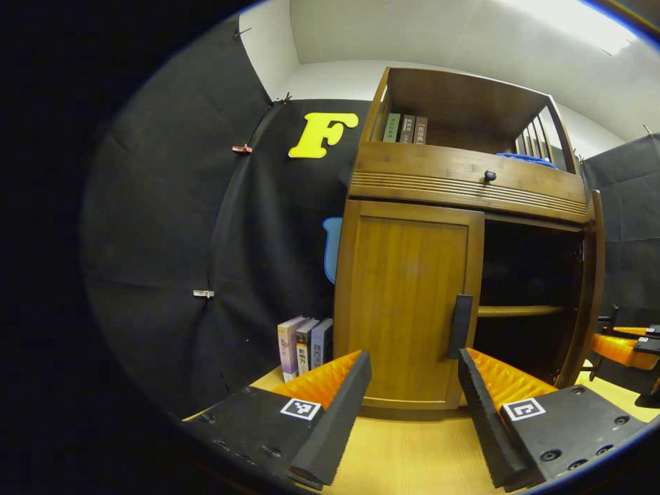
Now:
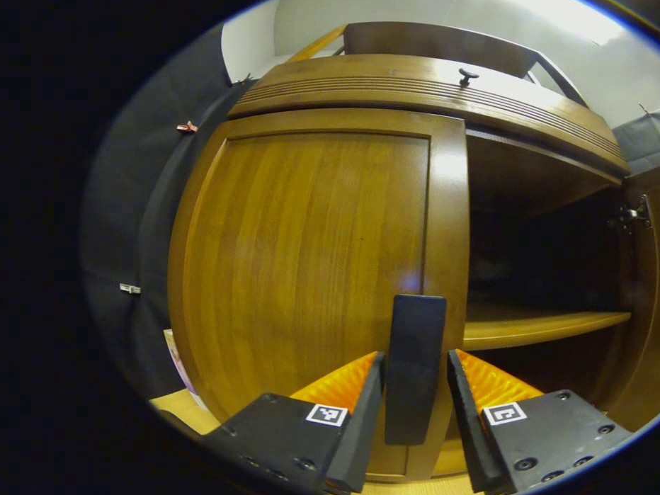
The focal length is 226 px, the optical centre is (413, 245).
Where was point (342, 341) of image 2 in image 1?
[432, 309]
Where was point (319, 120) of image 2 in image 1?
[416, 213]
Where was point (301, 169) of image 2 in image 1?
[412, 240]
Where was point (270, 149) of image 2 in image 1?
[392, 226]
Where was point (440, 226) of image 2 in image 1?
[470, 266]
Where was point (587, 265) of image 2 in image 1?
[555, 275]
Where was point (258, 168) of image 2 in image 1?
[388, 237]
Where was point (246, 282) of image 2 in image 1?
[389, 288]
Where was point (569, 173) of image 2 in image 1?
[541, 228]
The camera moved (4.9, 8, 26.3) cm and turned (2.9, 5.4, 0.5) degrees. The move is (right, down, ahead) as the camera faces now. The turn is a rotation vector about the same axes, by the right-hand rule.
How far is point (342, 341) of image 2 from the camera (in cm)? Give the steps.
Same point in image 1: (432, 309)
Lens distortion: too large to triangulate
Estimated depth ≈ 14.5 cm
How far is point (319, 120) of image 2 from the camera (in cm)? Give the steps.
Same point in image 1: (416, 213)
Lens distortion: too large to triangulate
Estimated depth ≈ 16.1 cm
